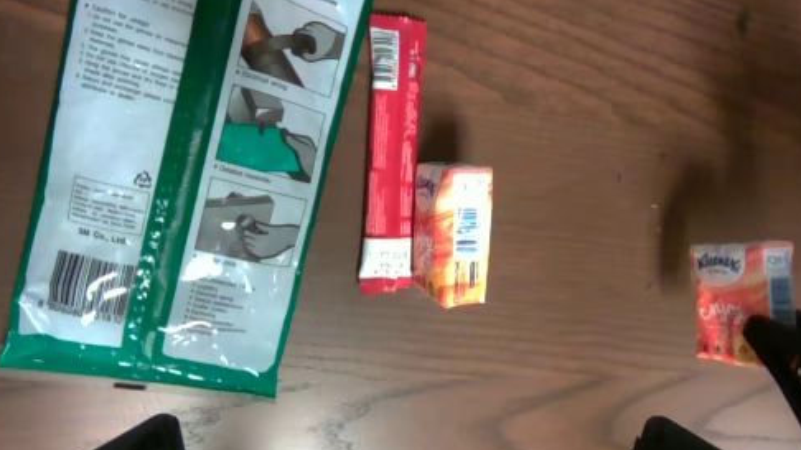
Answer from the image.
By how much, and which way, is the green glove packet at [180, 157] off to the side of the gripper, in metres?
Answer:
Left by 0.111 m.
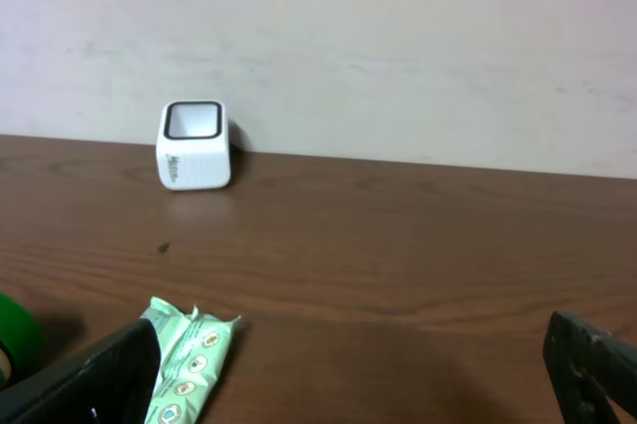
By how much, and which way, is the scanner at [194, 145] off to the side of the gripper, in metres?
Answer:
Left by 0.190 m.
